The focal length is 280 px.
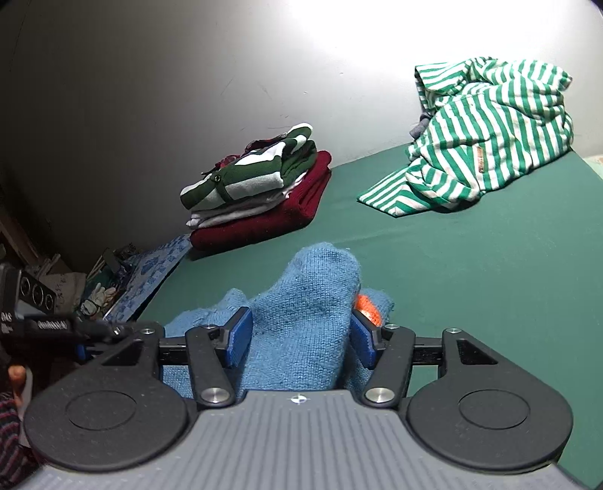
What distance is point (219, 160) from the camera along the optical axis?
667 mm

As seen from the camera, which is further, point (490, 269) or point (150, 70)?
point (150, 70)

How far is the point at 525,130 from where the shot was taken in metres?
0.260

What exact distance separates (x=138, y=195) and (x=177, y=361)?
924 mm

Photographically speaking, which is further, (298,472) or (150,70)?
(150,70)

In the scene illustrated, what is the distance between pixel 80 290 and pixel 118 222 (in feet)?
1.114

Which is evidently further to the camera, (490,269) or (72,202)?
(72,202)

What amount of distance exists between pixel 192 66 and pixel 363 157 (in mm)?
451

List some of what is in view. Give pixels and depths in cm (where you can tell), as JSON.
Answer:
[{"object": "crumpled green-and-white striped shirt", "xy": [486, 140], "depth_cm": 29.5}, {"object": "pale wall", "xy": [151, 94], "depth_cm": 59.0}, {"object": "blue patterned cloth", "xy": [151, 275], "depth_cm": 67.1}, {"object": "sweater", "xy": [302, 313]}]

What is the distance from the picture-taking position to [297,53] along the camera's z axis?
1.522 feet

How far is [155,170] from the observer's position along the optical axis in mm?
744

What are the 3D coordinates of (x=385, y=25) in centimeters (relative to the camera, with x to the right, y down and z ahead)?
(16.0, -40.1, 37.9)

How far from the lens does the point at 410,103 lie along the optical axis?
464 millimetres

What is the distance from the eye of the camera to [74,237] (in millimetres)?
1192

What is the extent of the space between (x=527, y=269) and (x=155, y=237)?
104.4 centimetres

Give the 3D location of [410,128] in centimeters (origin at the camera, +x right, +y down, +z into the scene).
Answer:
(22.3, -23.0, 49.4)

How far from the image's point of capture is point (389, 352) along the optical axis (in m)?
0.075

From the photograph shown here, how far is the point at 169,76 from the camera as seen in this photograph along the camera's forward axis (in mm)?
549
